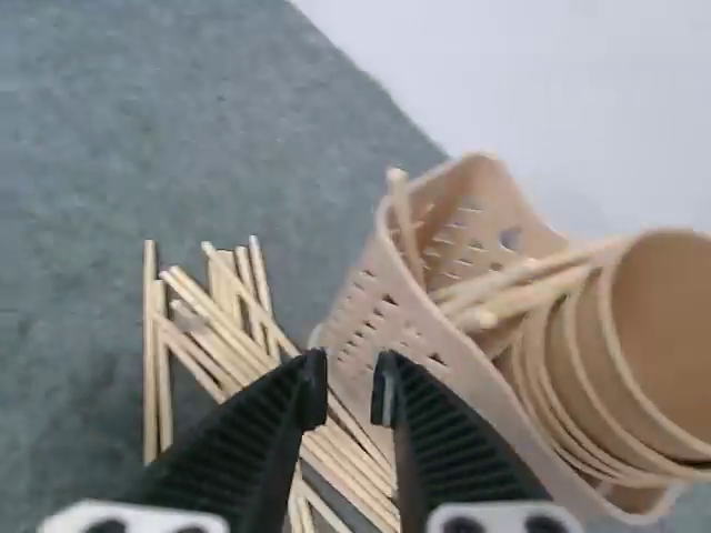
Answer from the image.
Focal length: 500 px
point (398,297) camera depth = 20.5 centimeters
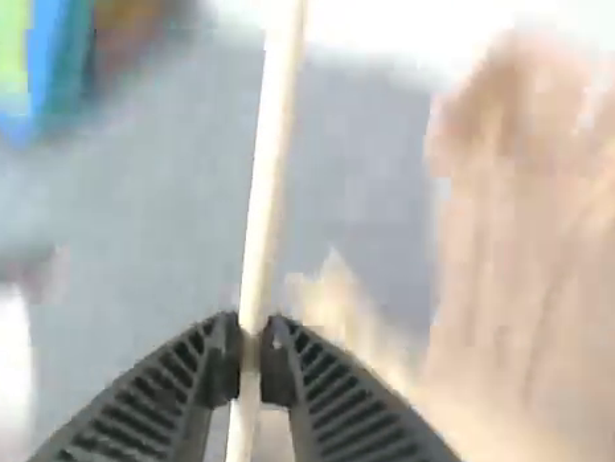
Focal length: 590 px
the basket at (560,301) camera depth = 21.9 centimeters
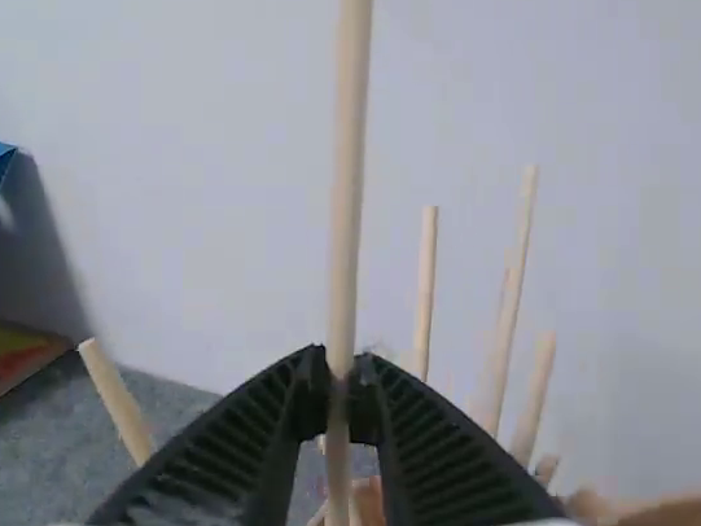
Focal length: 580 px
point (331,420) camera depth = 12.7 centimeters
